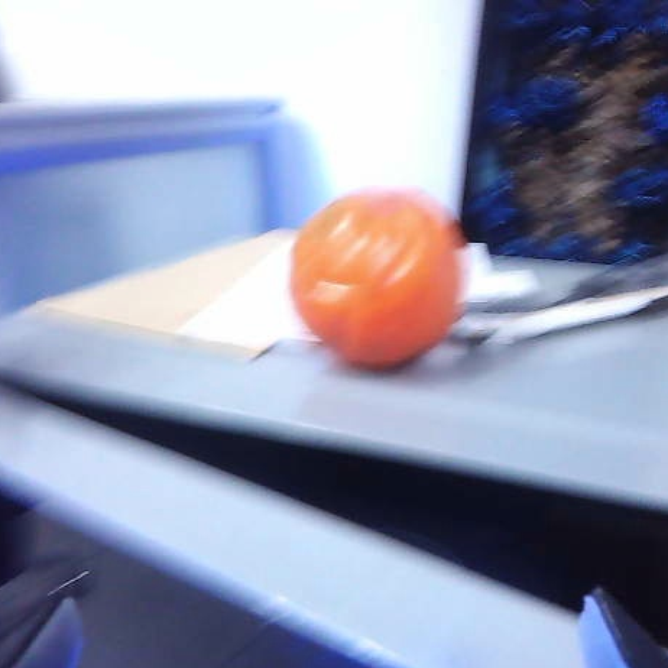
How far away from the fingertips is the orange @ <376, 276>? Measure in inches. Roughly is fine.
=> About 7 inches.
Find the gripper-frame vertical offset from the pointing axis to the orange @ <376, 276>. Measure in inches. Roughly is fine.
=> Down: 1 inch.
